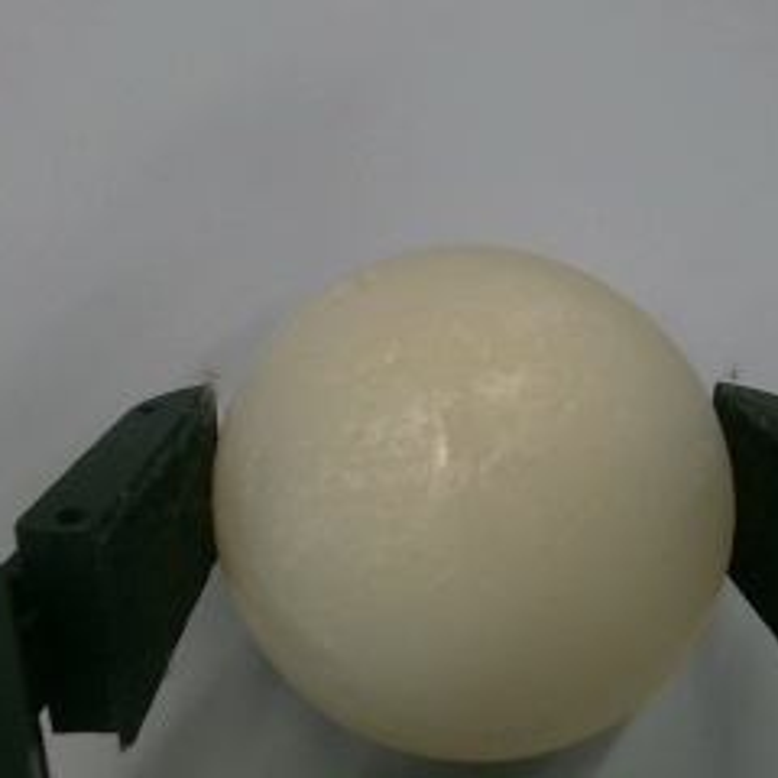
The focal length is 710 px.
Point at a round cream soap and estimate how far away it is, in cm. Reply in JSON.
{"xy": [471, 497], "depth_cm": 7.3}
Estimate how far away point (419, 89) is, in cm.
15.4
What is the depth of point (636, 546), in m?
0.075
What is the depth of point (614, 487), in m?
0.075
